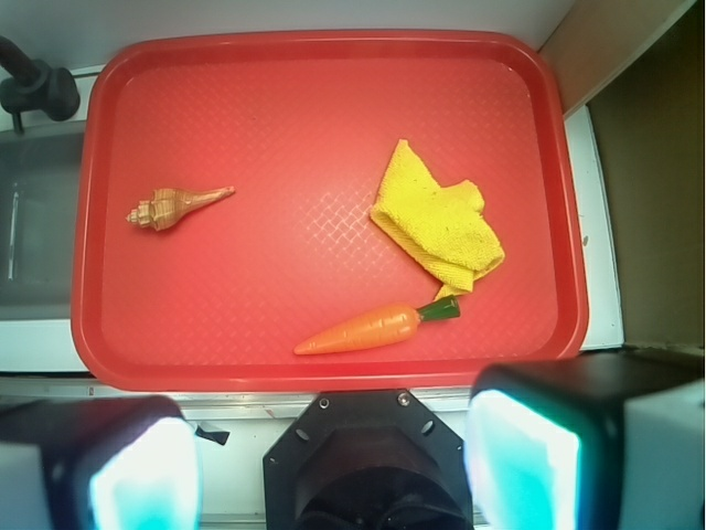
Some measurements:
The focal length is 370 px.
How much is the distance from the red tray near (320, 364) to the shell near (173, 207)? Tell me briefly.
Estimated: 16.7 centimeters.
camera to the spot at pixel (234, 412) distance pls
Tell me briefly.
Looks like 28.3 centimeters.
Tell me how far into the scene the spot at pixel (429, 96) sits, measured from the camera. Tell me briefly.
Maybe 31.2 centimeters.
Let me know the depth of the spot at pixel (420, 115). Tell me briefly.
Roughly 31.0 centimeters from the viewpoint.
In this picture, how far from the camera is the red tray near (320, 364)? Tell me briefly.
About 28.3 centimeters.
Range to the shell near (173, 207)? Tell me briefly.
The depth is 28.0 centimeters.
distance camera the spot at pixel (457, 140)
Tell me briefly.
30.8 centimeters from the camera.
